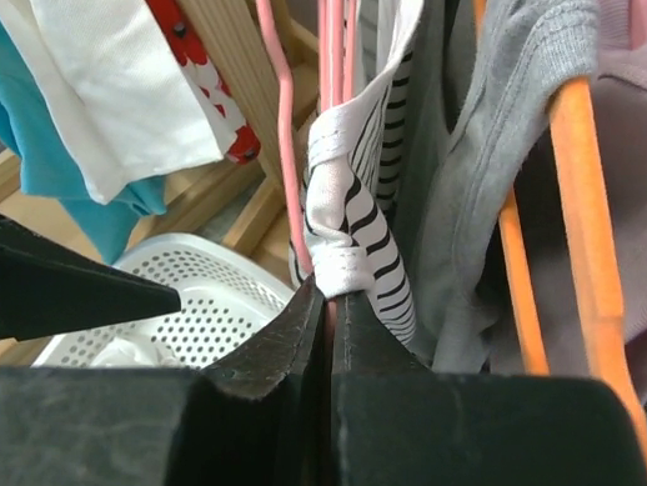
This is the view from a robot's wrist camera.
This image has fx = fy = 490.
Distance of pixel (50, 101) from the lens? Tell me briefly.
About 0.263 meters from the camera.
Which would the camera see as farther away: pixel (547, 402) or pixel (588, 317)? Answer in a sentence.
The more distant is pixel (588, 317).
What's the distance to pixel (202, 341) from the camera position? Answer in a sentence.
Its depth is about 0.538 meters.
In three-dimensional space, how far apart are pixel (593, 247) and pixel (547, 402)? Tell me briefly.
Just about 0.073 meters.
Which is farther out, pixel (289, 46) or pixel (96, 382)? Answer in a sentence.
Pixel (289, 46) is farther.
Guess how far pixel (593, 247) is from the lens. Tell me briefly.
Somewhere near 0.093 meters.
How long would a straight line from pixel (96, 382) to pixel (588, 317) be? Tell me briefly.
About 0.091 meters, straight-line.
